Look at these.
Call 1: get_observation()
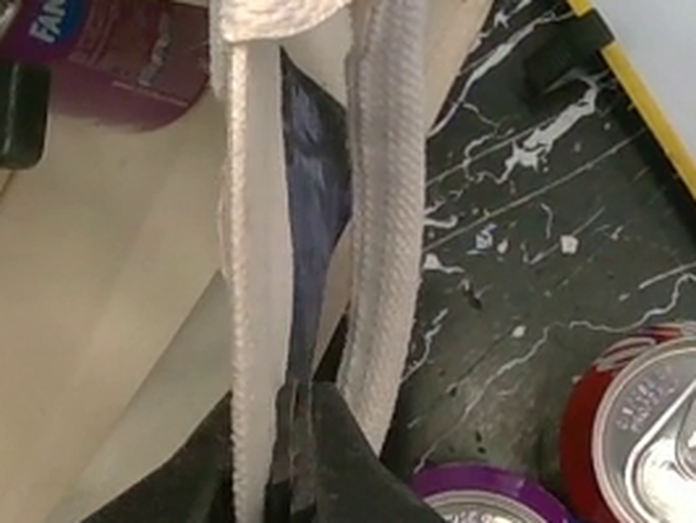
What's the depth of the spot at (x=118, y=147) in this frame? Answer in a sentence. Looking through the camera, the spot at (x=118, y=147) is about 38.0cm away.
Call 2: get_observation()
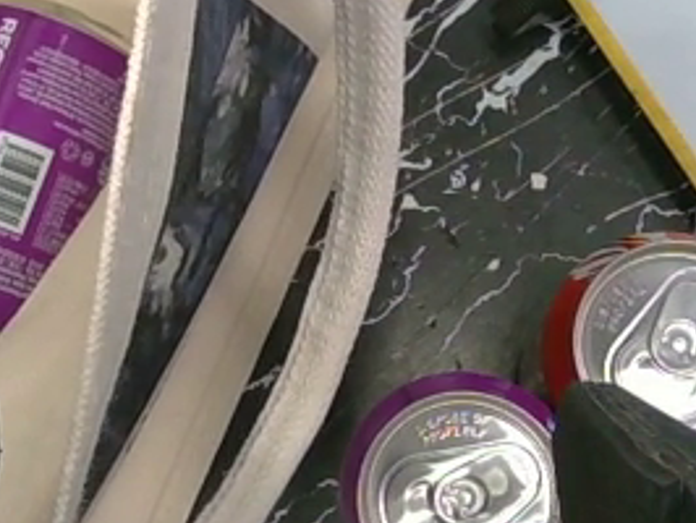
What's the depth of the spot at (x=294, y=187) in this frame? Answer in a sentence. The spot at (x=294, y=187) lies at roughly 38.9cm from the camera.
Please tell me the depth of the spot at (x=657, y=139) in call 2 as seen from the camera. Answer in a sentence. The picture puts the spot at (x=657, y=139) in call 2 at a depth of 38.9cm.
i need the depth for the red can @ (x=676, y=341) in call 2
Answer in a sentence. The estimated depth of the red can @ (x=676, y=341) in call 2 from the camera is 26.2cm.
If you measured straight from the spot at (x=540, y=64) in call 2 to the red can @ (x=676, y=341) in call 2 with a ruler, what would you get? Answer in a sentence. The red can @ (x=676, y=341) in call 2 lies at a distance from the spot at (x=540, y=64) in call 2 of about 16.7cm.
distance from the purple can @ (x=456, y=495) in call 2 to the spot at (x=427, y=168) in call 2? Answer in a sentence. In the real scene, the purple can @ (x=456, y=495) in call 2 and the spot at (x=427, y=168) in call 2 are separated by 16.5cm, point to point.
